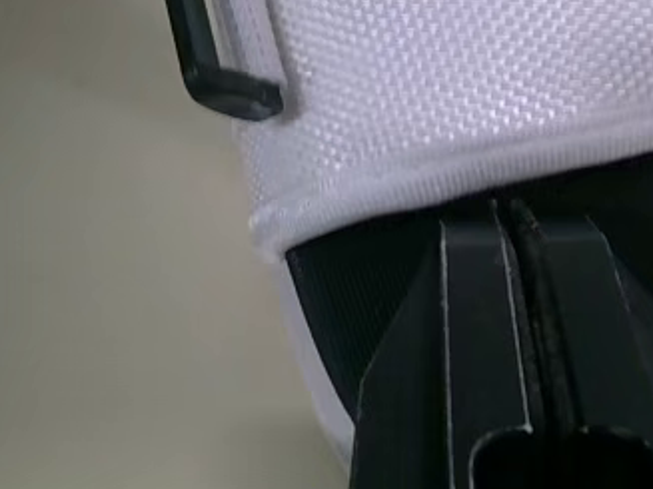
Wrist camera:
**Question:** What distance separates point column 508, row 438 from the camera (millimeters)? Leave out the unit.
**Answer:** 61

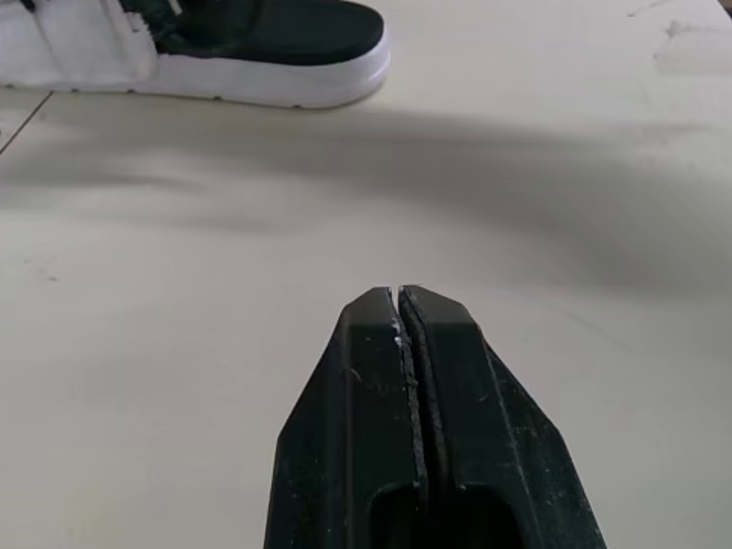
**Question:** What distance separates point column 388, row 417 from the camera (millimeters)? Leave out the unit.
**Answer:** 65

